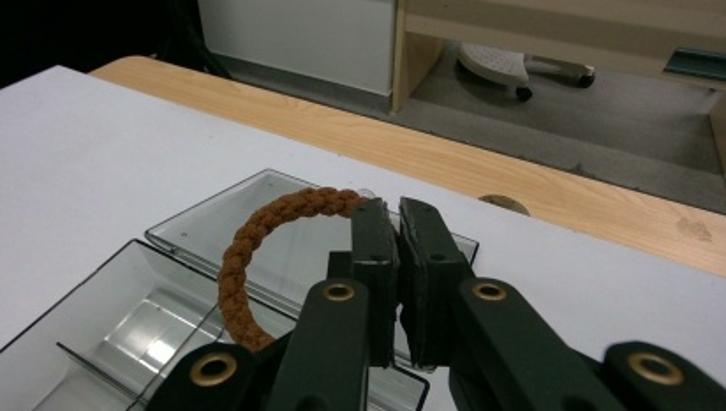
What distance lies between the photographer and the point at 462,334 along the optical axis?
0.233ft

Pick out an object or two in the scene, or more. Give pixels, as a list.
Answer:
- brown braided ring [251, 251]

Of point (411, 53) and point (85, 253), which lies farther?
point (411, 53)

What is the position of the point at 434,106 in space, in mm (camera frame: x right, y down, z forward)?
(312, -432, 1682)

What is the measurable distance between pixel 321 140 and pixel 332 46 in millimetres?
1205

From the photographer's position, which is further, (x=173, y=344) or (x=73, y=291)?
(x=173, y=344)

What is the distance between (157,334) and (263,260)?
0.076 meters

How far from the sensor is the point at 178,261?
0.692 feet

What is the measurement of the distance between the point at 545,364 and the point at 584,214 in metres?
0.326

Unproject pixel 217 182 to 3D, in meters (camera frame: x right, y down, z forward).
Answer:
(-0.123, -0.019, 0.322)

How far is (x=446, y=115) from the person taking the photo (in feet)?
5.344

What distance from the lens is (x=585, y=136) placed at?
1.533 m

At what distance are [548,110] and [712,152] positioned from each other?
0.611 m

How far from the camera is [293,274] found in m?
0.256

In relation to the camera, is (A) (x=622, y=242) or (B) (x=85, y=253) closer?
(B) (x=85, y=253)

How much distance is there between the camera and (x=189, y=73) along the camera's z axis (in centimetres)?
50.3

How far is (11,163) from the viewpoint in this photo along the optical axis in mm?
339

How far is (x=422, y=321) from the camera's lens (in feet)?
0.254
